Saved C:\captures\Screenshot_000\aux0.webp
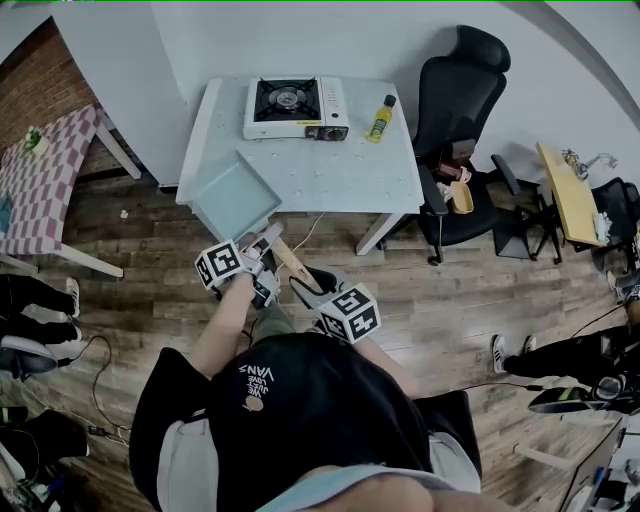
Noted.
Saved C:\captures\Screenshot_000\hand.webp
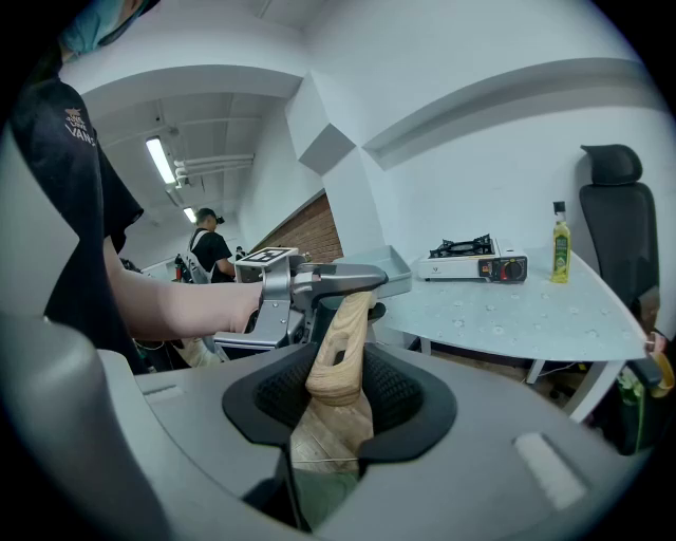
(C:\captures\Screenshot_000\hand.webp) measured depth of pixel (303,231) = 194.3 cm
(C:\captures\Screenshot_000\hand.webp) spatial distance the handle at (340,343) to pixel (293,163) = 185.4 cm
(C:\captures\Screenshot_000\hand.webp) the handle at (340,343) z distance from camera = 10.8 cm
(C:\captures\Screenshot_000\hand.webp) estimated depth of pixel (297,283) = 17.3 cm
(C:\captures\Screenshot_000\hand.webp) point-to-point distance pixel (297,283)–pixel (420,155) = 94.6 cm
